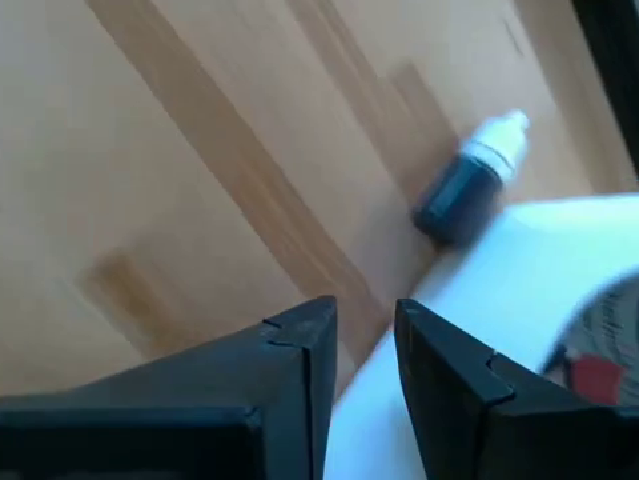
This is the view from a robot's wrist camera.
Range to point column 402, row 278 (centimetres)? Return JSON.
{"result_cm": 14.0}
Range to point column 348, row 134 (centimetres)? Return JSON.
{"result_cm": 12.8}
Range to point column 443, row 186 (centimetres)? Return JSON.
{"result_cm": 13.0}
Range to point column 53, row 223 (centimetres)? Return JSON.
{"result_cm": 10.3}
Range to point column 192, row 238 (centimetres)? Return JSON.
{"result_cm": 11.5}
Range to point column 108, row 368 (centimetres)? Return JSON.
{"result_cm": 11.1}
